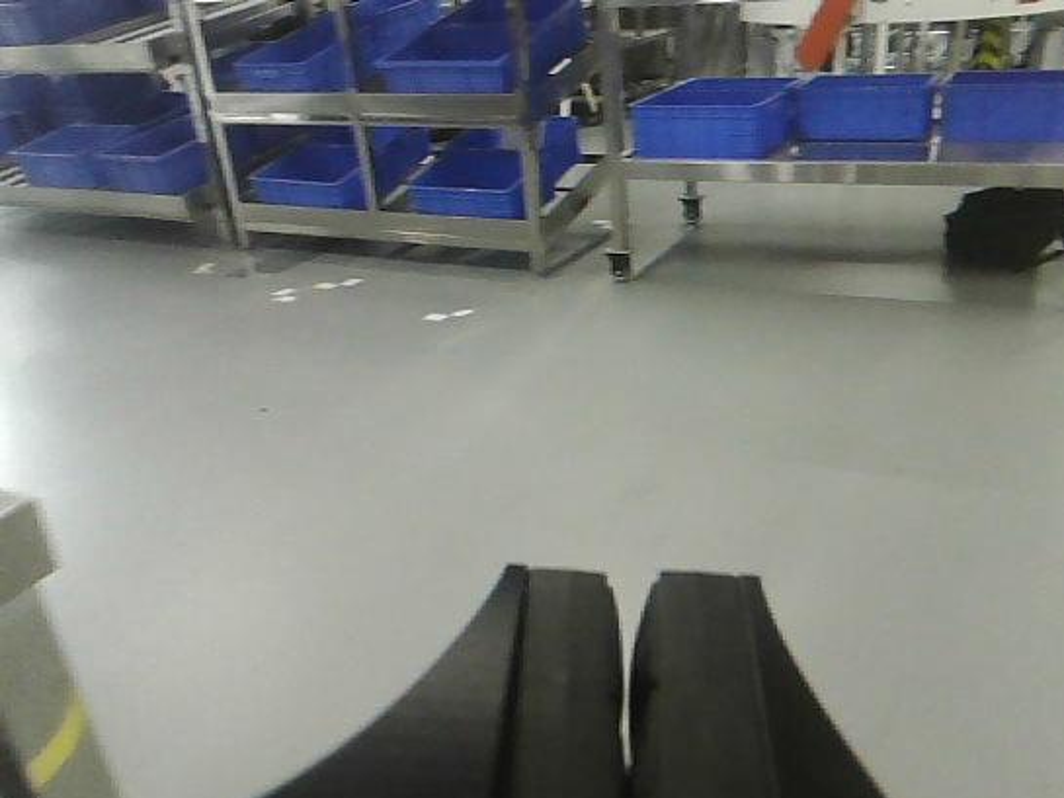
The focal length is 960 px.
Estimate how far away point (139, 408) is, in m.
2.364
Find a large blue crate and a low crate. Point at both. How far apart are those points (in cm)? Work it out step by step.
Large blue crate: pixel (986, 106), depth ≈ 278.0 cm
Low crate: pixel (887, 108), depth ≈ 287.3 cm
Offset in the image plane ≈ 25.8 cm
Depth offset = 287.3 − 278.0 = 9.3 cm
Total distance = √(offset in the image plane² + depth offset²) = √(25.8² + 9.3²) = 27.4 cm
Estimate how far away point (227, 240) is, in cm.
360.7
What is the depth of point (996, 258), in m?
2.892
